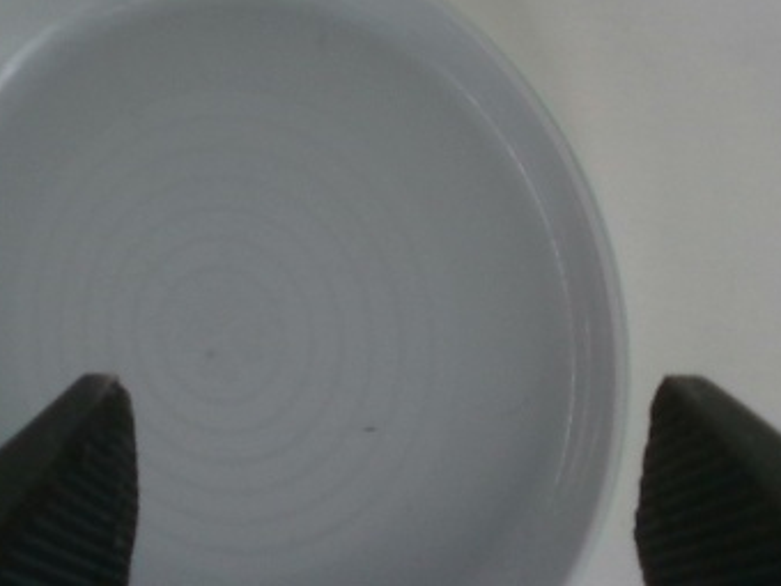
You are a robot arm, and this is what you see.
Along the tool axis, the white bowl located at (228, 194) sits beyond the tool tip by 122 mm.
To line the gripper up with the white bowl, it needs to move 30 mm to the left.
